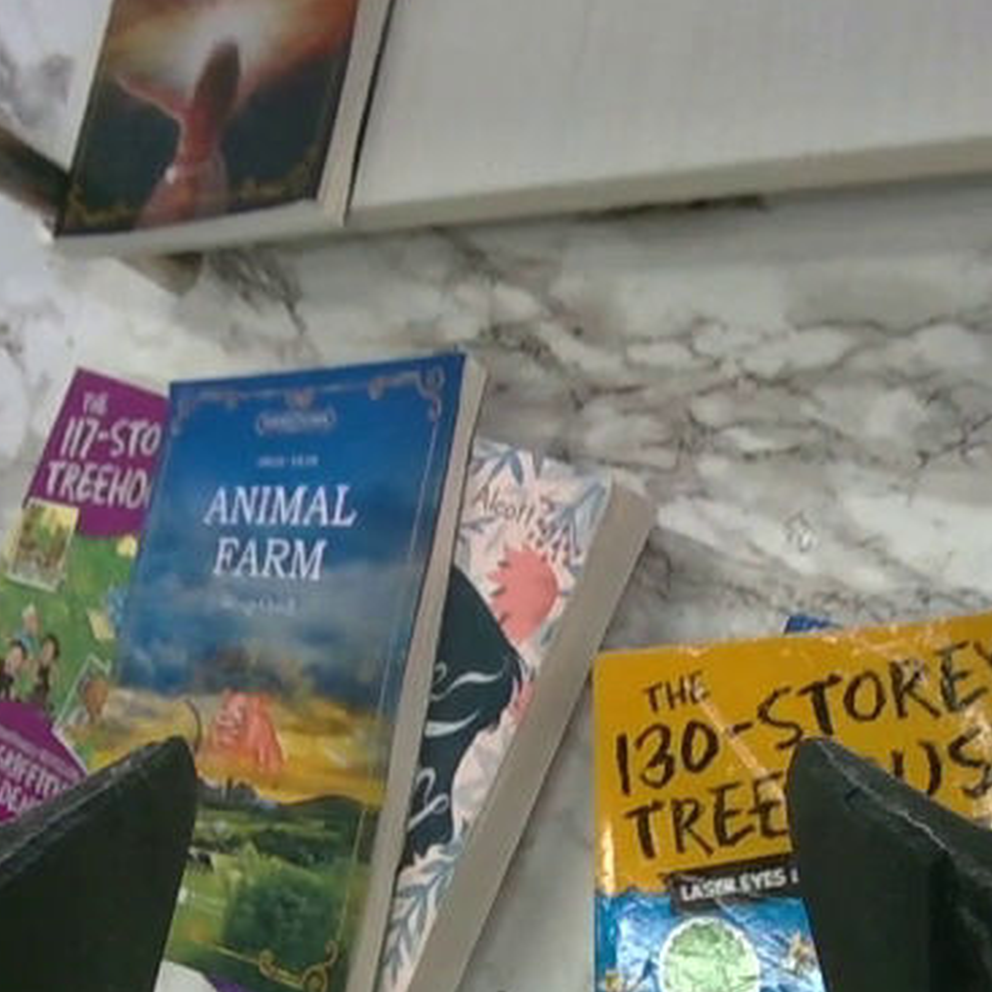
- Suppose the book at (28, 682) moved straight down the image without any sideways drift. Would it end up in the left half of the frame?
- yes
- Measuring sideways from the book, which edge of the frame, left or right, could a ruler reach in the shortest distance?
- left
